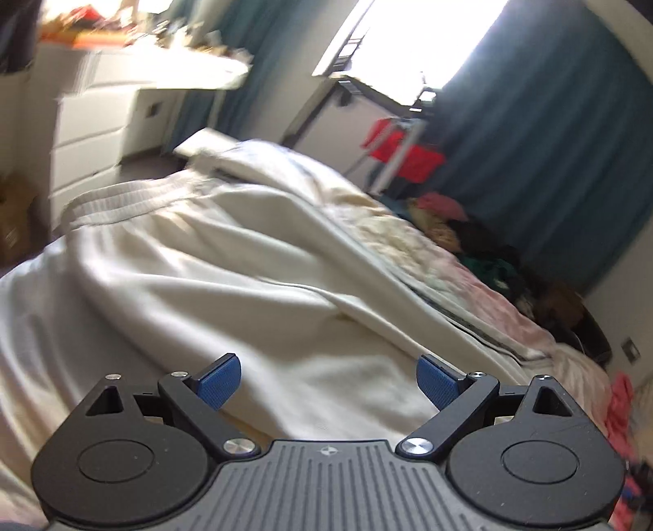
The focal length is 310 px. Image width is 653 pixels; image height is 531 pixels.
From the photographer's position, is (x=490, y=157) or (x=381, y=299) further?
(x=490, y=157)

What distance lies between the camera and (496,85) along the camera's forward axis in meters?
1.228

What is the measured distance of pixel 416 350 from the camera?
0.408 meters

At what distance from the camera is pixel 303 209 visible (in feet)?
1.467

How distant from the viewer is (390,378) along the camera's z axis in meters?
0.348

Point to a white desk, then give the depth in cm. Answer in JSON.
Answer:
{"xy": [96, 114], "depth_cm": 68.9}

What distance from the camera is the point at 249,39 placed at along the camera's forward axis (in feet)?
4.407

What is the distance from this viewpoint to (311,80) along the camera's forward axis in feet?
5.073

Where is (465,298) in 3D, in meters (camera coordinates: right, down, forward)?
(0.324, 0.034, 0.680)

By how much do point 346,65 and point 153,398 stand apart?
2010 millimetres

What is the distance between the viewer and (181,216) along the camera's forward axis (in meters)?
0.322

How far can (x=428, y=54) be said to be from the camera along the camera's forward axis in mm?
1363

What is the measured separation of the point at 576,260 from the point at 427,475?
2297 mm

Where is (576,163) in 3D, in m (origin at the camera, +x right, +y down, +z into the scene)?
(1.510, -0.742, 1.295)

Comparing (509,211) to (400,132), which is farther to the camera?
(509,211)

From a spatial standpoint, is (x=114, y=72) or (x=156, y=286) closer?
(x=156, y=286)

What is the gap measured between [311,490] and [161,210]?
0.348 metres

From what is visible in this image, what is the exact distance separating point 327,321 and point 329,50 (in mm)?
1807
